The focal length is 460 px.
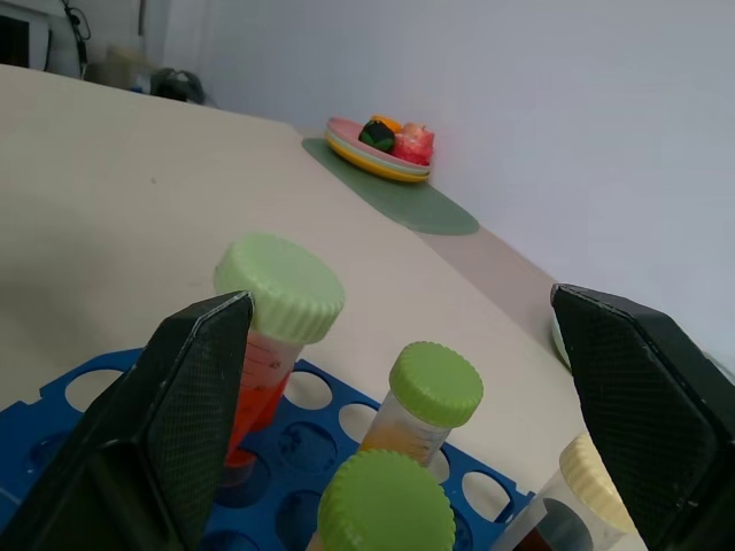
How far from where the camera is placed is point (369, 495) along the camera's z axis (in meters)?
0.11

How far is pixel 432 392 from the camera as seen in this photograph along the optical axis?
6.16 inches

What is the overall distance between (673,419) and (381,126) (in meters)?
0.73

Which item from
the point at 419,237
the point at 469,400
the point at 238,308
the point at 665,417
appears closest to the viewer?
the point at 665,417

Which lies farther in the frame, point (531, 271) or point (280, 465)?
point (531, 271)

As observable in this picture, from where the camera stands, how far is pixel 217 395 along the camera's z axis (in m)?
0.08

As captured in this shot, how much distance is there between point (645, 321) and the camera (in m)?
0.07

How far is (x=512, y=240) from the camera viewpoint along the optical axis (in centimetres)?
69.5

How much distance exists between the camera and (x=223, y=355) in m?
0.08

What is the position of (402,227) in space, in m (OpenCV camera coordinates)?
(0.051, -0.062, 0.602)

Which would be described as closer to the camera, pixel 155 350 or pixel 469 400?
pixel 155 350

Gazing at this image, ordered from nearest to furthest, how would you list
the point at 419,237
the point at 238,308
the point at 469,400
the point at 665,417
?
the point at 665,417 → the point at 238,308 → the point at 469,400 → the point at 419,237

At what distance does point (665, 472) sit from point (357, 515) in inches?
2.65

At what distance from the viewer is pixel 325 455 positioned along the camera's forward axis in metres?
0.20

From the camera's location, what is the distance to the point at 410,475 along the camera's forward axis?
11.9cm

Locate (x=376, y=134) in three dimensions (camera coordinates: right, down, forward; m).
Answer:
(0.020, -0.229, 0.742)

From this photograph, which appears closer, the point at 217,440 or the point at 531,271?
the point at 217,440

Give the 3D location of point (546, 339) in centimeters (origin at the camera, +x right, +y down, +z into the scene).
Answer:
(18.9, 6.7, 47.0)

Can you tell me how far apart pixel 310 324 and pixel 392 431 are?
0.05 metres

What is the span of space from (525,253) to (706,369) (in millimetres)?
650

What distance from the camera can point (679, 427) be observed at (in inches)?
2.43

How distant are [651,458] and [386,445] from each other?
118 mm
